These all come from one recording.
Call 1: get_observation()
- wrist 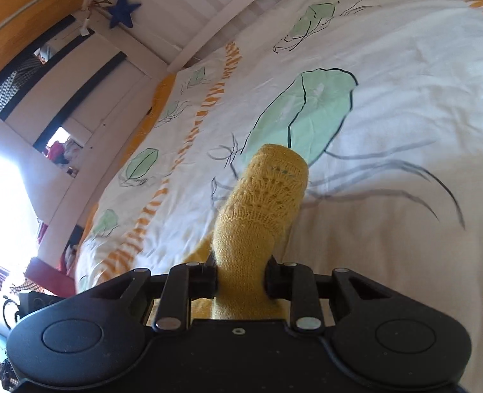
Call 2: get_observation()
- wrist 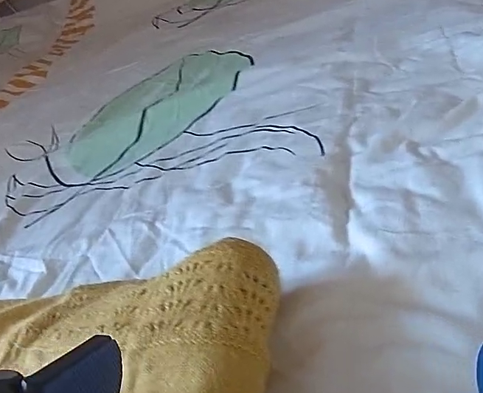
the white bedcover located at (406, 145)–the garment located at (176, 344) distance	199 mm
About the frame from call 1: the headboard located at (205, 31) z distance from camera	957 mm
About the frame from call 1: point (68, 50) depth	829 mm
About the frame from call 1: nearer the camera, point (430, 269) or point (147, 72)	point (430, 269)
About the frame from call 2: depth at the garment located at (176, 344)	207 mm
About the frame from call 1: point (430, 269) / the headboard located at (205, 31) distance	1239 mm
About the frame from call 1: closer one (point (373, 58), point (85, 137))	point (373, 58)
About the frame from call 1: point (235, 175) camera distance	388 mm
